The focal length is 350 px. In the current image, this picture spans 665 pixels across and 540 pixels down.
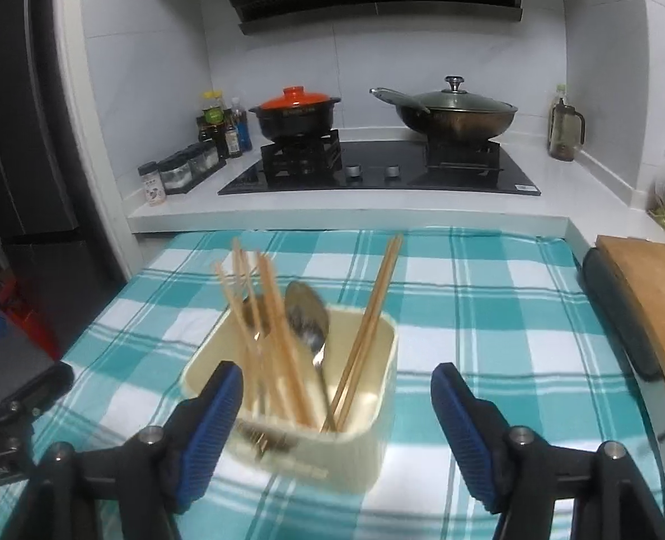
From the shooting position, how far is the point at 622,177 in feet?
1.922

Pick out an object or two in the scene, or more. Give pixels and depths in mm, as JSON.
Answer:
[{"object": "stove", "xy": [380, 172], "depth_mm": 782}, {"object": "checked tablecloth", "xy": [498, 334], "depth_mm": 406}, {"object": "white tiled wall", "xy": [453, 49], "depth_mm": 871}, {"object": "cream holder", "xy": [341, 446], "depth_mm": 205}]

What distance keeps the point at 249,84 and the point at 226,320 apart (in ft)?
3.484

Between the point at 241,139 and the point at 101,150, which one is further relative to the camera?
the point at 241,139

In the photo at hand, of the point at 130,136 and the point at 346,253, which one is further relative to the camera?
the point at 130,136

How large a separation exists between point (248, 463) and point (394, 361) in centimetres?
17.7

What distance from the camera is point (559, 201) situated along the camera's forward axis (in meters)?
0.597

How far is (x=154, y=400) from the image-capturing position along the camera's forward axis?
372 mm

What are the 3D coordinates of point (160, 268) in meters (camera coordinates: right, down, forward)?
(-0.350, -0.003, 0.642)

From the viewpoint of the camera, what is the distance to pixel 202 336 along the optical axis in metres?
0.468

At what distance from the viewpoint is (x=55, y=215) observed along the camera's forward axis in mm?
774

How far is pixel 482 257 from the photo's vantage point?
1.815 ft

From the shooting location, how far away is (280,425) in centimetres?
21.0

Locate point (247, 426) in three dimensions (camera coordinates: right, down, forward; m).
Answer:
(-0.061, 0.112, 0.224)

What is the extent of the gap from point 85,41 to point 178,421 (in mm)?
913

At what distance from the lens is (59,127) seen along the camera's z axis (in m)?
0.581

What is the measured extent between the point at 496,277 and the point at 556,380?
0.213m

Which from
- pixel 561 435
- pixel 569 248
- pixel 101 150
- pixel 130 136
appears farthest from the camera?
pixel 130 136
